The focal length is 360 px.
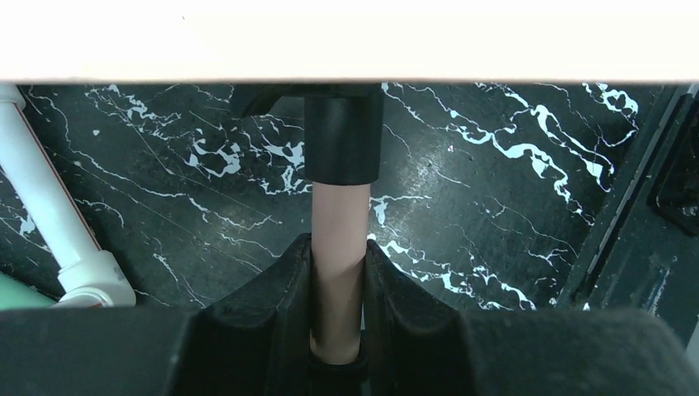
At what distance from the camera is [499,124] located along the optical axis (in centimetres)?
33.0

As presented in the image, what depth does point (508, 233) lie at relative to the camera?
0.33 metres

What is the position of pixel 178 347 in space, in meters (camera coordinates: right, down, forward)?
(-0.016, 0.014, 0.034)

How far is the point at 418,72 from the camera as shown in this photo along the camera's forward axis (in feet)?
0.21

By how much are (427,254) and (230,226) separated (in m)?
0.17

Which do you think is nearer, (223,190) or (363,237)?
(363,237)

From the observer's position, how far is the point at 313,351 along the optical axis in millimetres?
130

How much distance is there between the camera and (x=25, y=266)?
256 millimetres

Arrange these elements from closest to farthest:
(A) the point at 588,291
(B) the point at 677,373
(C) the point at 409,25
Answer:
(B) the point at 677,373 < (C) the point at 409,25 < (A) the point at 588,291

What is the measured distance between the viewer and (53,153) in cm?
26.3

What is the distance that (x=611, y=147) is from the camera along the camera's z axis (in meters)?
0.35

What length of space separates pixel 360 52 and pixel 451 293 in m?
0.29

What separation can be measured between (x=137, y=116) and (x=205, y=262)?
0.13 metres

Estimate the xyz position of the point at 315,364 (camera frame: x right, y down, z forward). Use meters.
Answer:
(-0.010, 0.059, 0.129)

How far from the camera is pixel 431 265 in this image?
311 mm

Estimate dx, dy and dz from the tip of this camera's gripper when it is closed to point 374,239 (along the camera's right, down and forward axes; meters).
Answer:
(0.029, 0.015, 0.154)

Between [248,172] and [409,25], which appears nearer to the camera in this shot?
[409,25]

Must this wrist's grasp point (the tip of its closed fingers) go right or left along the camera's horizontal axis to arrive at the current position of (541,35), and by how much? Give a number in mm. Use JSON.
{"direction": "right", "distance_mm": 39}

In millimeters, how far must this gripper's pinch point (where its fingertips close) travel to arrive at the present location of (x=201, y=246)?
170

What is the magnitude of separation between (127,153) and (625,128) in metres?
0.46

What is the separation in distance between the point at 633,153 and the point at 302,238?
15.15 inches

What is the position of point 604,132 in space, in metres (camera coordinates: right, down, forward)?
(0.261, -0.069, 0.351)

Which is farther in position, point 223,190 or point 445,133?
point 445,133

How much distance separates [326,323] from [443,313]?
0.06m

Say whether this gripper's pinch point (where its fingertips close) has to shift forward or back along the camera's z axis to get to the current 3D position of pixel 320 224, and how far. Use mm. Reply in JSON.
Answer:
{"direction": "back", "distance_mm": 32}

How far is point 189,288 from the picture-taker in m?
0.28

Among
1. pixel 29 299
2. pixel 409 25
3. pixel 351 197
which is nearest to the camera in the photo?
pixel 409 25
